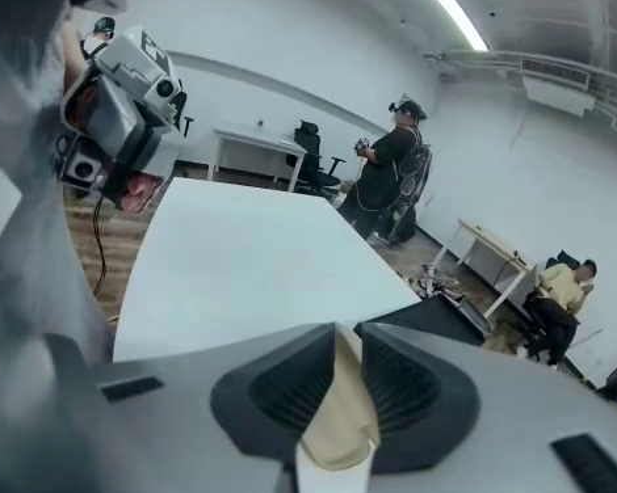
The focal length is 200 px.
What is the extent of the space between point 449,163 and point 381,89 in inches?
66.88

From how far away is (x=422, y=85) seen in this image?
2.467 meters

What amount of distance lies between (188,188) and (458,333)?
78.3 cm

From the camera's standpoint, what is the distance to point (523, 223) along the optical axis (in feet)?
5.666

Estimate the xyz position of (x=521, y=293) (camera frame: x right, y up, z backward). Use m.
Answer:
(2.718, -0.710, -1.701)

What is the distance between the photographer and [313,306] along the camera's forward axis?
0.370 metres

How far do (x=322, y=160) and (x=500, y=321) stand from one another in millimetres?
3322

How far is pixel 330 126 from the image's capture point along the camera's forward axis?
2695mm

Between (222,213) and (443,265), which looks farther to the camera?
(443,265)

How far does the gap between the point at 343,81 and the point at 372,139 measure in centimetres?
109.8

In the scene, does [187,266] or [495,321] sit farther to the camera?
[495,321]

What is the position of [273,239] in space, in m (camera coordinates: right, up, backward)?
(-0.088, 0.018, -0.507)

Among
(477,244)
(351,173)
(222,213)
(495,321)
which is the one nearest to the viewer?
(222,213)

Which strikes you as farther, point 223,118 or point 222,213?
point 223,118

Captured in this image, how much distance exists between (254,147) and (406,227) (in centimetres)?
241.6

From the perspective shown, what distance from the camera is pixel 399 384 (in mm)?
78

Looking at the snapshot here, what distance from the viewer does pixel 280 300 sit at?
0.359 meters

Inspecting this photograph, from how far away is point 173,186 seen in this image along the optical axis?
0.553m

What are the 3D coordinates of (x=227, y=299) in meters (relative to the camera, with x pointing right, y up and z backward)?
(-0.136, -0.089, -0.328)

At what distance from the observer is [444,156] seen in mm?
2736

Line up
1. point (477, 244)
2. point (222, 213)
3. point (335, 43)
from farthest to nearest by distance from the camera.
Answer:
point (477, 244) > point (335, 43) > point (222, 213)

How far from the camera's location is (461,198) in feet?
8.329

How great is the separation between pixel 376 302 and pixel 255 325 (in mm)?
258
